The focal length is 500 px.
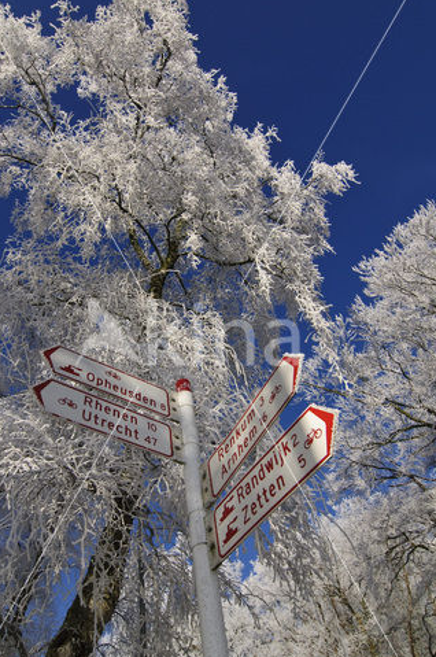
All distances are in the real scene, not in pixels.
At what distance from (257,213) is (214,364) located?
2.78m

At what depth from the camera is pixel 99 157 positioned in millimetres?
6287

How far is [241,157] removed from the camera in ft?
27.4

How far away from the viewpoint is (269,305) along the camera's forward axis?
314 inches

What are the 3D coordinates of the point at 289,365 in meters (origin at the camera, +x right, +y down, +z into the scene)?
(0.38, 0.20, 2.65)

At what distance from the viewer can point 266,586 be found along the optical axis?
22735 mm

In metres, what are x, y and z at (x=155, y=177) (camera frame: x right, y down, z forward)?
(-0.83, -1.99, 6.54)

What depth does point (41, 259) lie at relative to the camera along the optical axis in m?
6.57

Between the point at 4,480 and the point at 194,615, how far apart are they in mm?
2450

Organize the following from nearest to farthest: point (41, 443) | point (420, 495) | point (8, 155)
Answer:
point (41, 443), point (8, 155), point (420, 495)

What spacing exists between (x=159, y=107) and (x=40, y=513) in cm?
638

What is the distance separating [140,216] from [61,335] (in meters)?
2.06

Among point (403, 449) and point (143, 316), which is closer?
point (143, 316)

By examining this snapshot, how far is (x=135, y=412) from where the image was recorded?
3076 mm

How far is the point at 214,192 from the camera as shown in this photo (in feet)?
21.7

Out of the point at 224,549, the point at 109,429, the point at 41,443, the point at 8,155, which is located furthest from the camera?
the point at 8,155

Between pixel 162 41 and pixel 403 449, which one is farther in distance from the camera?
pixel 403 449

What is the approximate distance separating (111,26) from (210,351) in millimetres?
5765

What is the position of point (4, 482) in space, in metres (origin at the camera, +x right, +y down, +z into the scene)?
(-1.91, 1.38, 4.31)

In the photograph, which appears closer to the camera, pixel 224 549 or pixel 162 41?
pixel 224 549

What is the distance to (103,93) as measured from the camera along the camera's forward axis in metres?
8.27

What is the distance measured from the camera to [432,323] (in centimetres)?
994

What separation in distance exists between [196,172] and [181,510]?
4280mm
